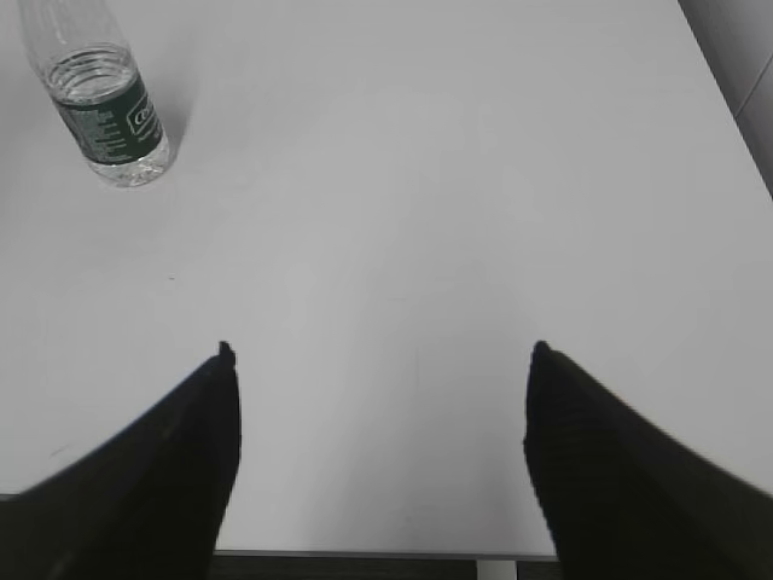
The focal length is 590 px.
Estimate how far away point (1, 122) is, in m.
0.487
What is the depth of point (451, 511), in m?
0.315
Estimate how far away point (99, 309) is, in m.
0.385
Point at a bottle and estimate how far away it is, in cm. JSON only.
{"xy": [106, 102], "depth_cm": 38.4}
